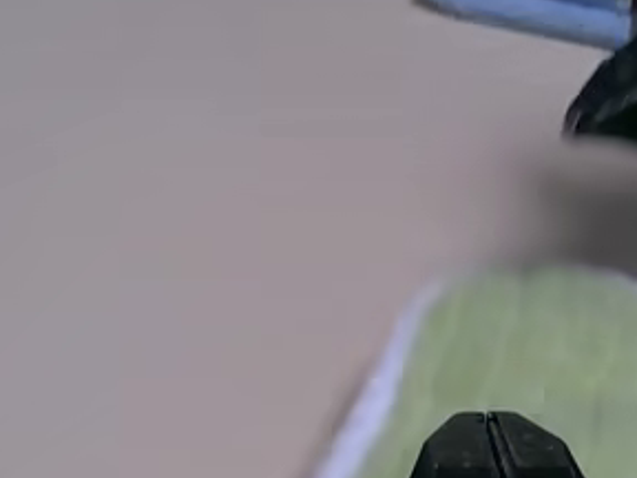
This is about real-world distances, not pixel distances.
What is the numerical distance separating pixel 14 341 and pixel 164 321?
49 millimetres

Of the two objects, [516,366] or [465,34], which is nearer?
[516,366]

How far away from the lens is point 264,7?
484 millimetres

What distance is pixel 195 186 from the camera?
1.181 ft

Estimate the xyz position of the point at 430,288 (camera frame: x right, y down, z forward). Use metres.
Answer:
(0.039, 0.018, 0.304)

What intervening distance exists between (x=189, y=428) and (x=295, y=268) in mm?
79

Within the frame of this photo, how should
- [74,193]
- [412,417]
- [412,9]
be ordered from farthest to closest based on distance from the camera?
1. [412,9]
2. [74,193]
3. [412,417]

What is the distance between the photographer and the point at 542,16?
0.46 m

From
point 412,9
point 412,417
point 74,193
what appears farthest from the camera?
point 412,9

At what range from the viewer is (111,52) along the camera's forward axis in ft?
1.48

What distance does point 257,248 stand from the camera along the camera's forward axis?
329 mm

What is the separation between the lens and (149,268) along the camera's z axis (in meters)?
0.32

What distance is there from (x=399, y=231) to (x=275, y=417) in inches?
3.96

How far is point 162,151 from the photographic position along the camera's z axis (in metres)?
0.38

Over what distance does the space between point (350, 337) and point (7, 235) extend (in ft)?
0.46

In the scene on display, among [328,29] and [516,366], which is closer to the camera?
[516,366]

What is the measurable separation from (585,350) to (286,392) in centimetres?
9.8

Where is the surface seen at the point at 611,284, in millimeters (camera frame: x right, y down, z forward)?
(105, 16, 303)

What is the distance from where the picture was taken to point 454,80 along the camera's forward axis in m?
0.42

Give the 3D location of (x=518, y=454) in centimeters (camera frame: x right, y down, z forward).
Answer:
(2.6, 2.8, 10.9)

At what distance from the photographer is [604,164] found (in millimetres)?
365

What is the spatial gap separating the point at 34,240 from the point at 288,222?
0.09m

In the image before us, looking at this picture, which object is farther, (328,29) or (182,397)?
(328,29)
